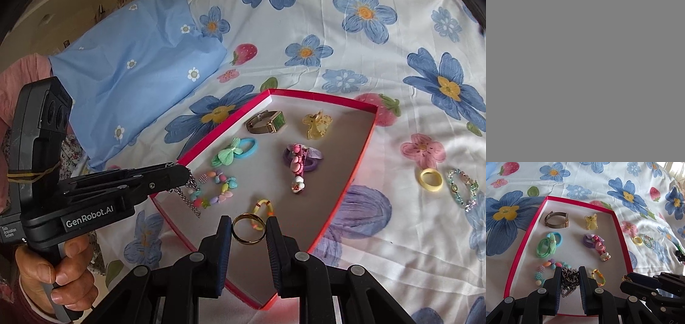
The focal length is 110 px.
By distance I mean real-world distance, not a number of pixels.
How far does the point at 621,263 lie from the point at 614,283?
5.2 centimetres

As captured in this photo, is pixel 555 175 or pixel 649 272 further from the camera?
pixel 555 175

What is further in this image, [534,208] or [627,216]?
[627,216]

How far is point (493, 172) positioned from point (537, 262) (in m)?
0.569

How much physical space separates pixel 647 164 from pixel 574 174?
52.3 centimetres

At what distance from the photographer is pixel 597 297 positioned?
0.246ft

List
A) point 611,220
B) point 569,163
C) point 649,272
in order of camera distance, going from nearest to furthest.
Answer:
1. point 649,272
2. point 611,220
3. point 569,163

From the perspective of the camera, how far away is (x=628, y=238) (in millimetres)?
337

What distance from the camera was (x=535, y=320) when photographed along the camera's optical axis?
46 mm

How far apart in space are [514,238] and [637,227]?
41.9 centimetres

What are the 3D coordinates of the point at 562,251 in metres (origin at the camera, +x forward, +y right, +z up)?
(0.217, -0.045, -0.017)

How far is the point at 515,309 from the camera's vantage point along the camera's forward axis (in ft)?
0.182

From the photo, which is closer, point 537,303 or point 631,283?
point 537,303

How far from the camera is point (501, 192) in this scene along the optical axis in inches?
11.83

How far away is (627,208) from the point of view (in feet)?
1.569

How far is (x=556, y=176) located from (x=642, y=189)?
1.832ft

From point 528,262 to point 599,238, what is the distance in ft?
0.514

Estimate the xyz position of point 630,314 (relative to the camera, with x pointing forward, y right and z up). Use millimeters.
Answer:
(57, 31, -46)

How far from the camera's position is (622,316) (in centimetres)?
6.6

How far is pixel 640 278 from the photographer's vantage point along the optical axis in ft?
0.495

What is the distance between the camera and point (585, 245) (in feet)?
0.807

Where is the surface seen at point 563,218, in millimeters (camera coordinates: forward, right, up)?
(280, -57, 64)

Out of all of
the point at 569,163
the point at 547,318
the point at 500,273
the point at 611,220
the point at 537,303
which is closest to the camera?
the point at 537,303
